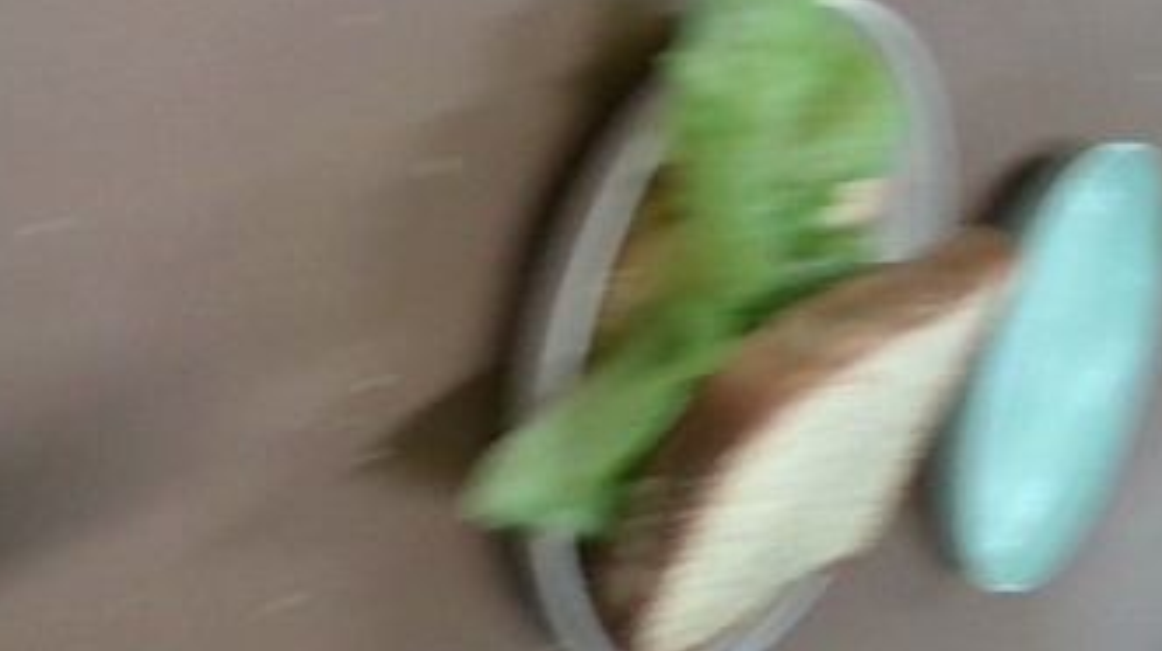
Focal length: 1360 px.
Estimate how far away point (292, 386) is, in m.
0.291
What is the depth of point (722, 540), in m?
0.318
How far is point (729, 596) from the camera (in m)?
0.338
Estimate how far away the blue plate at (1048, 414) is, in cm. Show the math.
True size ≈ 19.9 cm
Opposite edges: (1002, 588), (1115, 144)
Size in pixels = sqrt((1115 - 1002)^2 + (588 - 144)^2) = 458 px
Depth = focal length * true size / size in pixels = 1360 * 19.9 / 458 = 59.1 cm
